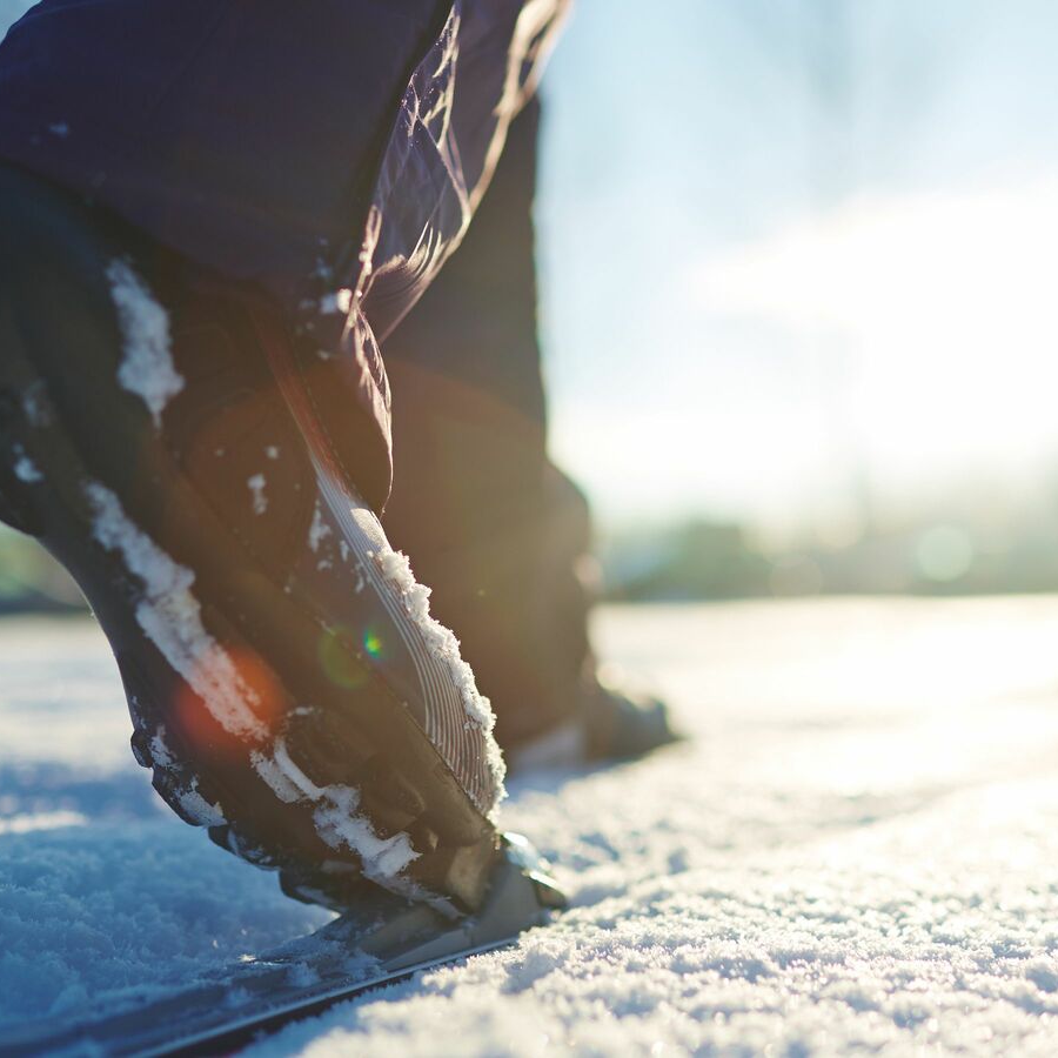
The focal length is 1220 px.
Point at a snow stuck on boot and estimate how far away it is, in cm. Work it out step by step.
Location: (142, 341)
Endpoints: (122, 260), (161, 422)
Size in the image = sqrt((161 - 122)^2 + (422 - 260)^2) = 167 px
Actual size ≈ 4.6 cm
Depth = focal length * actual size / size in the image = 1220 * 4.6 / 167 = 33.6 cm
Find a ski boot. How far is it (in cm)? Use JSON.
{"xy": [179, 526], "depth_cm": 33.5}
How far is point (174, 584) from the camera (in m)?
0.34
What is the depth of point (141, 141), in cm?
34.6
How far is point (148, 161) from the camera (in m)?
0.34
